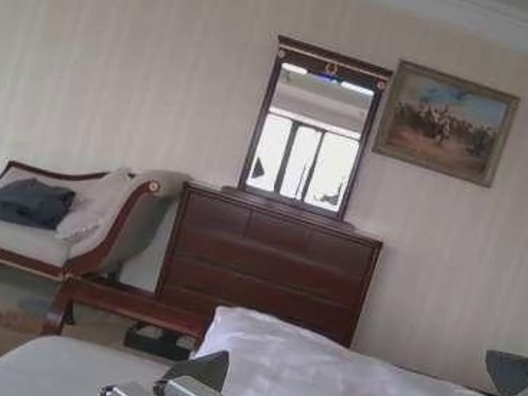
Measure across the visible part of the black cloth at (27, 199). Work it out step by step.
Real size ≈ 25.8 cm
Edges: (20, 224), (33, 180)
Size in pixels = √((33 - 20)² + (224 - 180)²) = 46 px
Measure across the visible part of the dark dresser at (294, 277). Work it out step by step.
Real size ≈ 112.3 cm
Edges: (171, 240), (364, 298)
Size in pixels = √((364 - 171)² + (298 - 240)²) = 202 px
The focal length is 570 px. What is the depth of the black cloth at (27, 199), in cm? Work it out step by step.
Depth = focal length · real size / size in pixels = 570 · 25.8 / 46 = 319.7 cm
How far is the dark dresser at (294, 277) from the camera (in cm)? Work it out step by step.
Depth = focal length · real size / size in pixels = 570 · 112.3 / 202 = 316.9 cm
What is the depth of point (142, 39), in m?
3.501
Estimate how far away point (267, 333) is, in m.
1.579
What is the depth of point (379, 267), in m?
3.664
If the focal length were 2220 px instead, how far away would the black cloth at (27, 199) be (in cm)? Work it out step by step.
Depth = focal length · real size / size in pixels = 2220 · 25.8 / 46 = 1245.1 cm
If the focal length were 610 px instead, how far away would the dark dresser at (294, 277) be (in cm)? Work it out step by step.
Depth = focal length · real size / size in pixels = 610 · 112.3 / 202 = 339.1 cm
